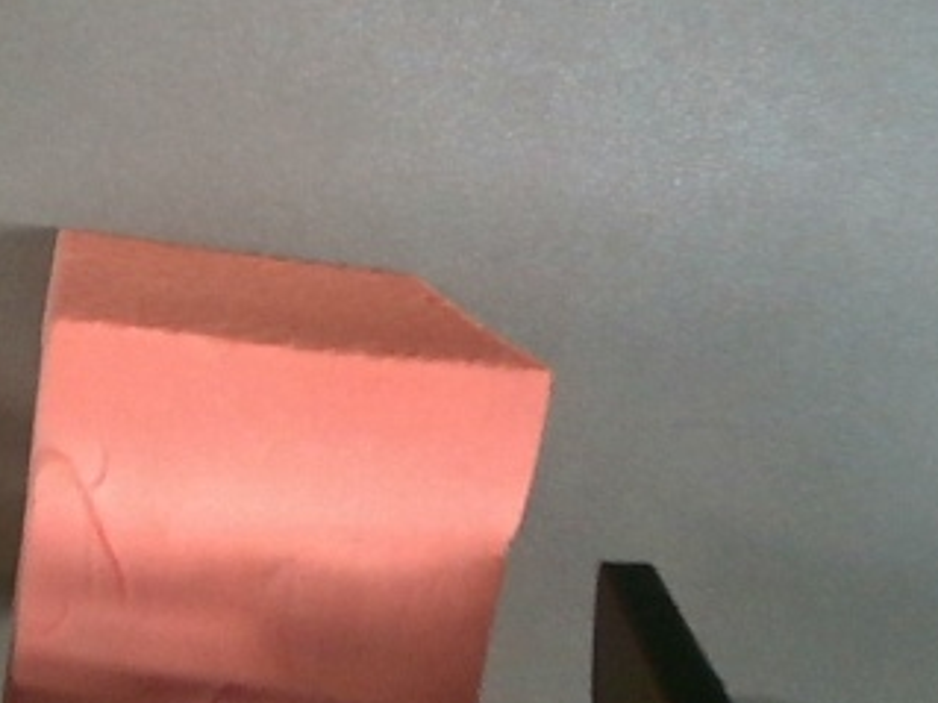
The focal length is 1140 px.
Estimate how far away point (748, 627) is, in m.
0.21
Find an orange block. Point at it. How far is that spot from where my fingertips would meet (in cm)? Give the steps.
Where the fingertips would meet: pixel (261, 626), depth ≈ 16.4 cm
Orange block: pixel (280, 469), depth ≈ 12.5 cm
Forward = object depth − fingertip depth = 12.5 − 16.4 = -3.9 cm
Right of the fingertips ≈ 0.5 cm
Down from the fingertips ≈ -3.2 cm
Distance = √(forward² + right² + down²) = √((-3.9)² + 0.5² + (-3.2)²) = 5.1 cm
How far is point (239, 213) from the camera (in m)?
0.18
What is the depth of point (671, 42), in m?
0.19
